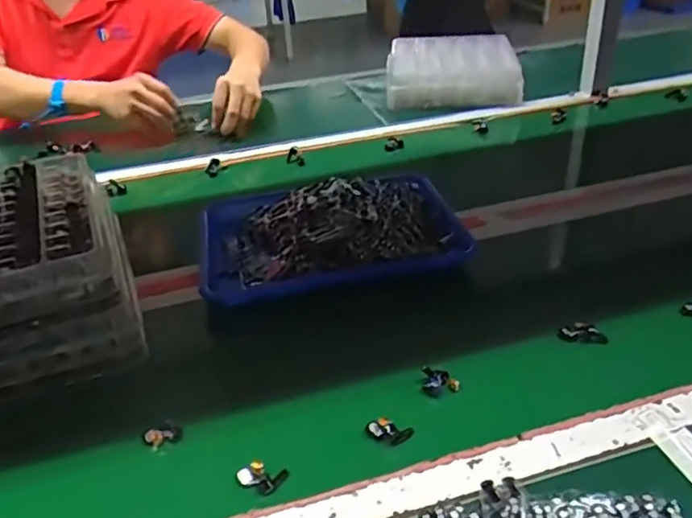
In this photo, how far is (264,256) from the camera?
0.793 meters

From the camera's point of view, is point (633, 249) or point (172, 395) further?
point (633, 249)

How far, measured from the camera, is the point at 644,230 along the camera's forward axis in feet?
3.800

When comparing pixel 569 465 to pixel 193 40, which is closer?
pixel 569 465

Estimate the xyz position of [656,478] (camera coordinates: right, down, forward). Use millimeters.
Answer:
(254, 179, 506)

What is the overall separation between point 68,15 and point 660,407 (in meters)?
1.282

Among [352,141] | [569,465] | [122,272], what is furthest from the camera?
[352,141]

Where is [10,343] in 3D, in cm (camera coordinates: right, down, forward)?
(-32.0, 8.1, 59.4)

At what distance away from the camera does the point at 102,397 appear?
73.1 cm

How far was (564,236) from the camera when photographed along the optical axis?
139.5cm

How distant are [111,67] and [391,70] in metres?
0.595

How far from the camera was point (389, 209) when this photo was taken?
76.0 centimetres

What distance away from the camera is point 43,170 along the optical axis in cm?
76.0

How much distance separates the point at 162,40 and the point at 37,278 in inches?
35.63

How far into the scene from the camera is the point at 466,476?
1.685 ft

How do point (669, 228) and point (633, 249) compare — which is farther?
point (633, 249)

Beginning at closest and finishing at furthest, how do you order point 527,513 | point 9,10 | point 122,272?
1. point 527,513
2. point 122,272
3. point 9,10

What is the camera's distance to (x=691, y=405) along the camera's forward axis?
22.00 inches

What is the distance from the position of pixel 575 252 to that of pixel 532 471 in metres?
0.974

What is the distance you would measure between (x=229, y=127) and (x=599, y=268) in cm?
85.9

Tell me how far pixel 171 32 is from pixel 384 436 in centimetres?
110.4

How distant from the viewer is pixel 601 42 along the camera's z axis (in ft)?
3.767

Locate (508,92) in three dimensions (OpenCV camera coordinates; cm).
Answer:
(30.2, -30.9, 115.3)
